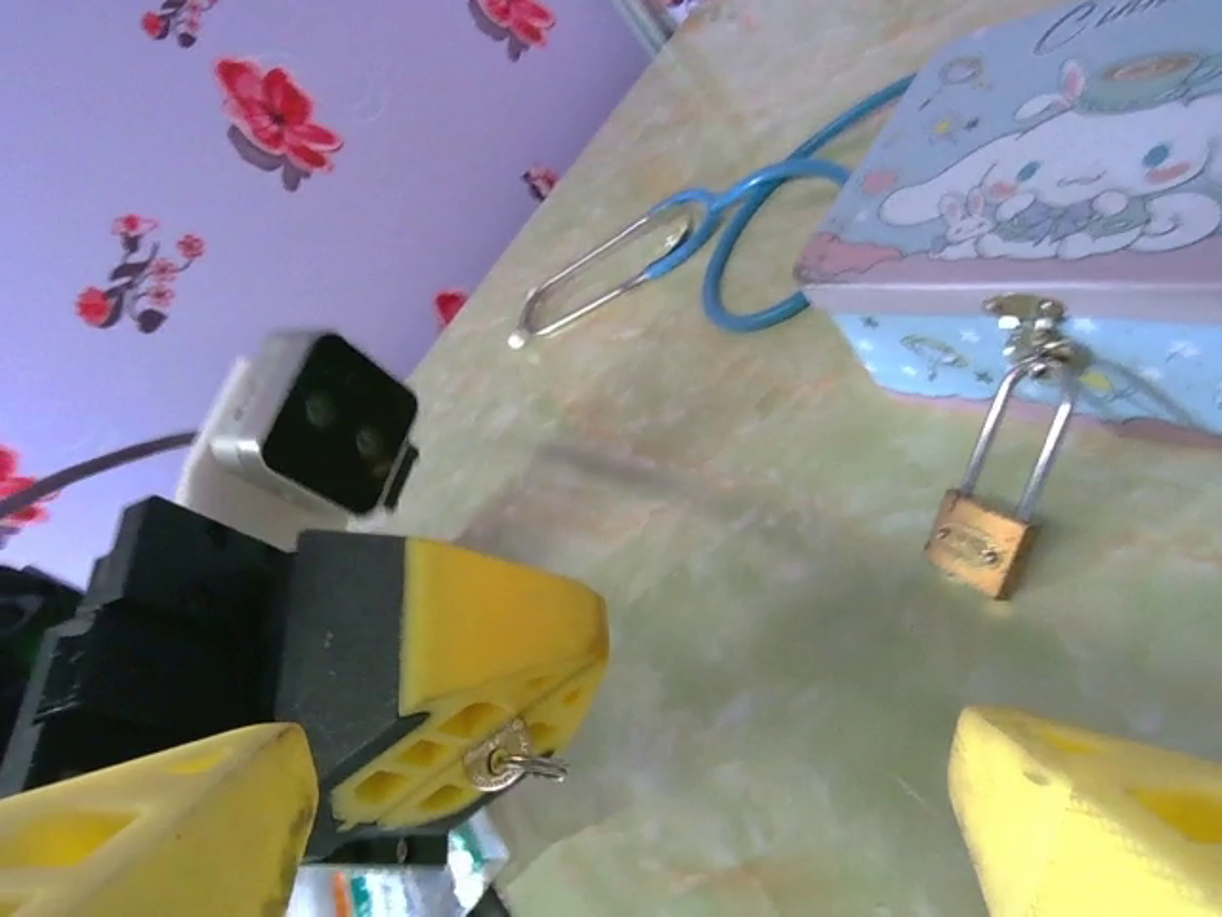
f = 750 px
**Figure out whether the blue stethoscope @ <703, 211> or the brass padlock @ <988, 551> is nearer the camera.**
the brass padlock

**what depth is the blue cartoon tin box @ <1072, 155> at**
The depth is 21.8 cm.

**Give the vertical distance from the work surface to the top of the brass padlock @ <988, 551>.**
It reaches 2.1 cm.

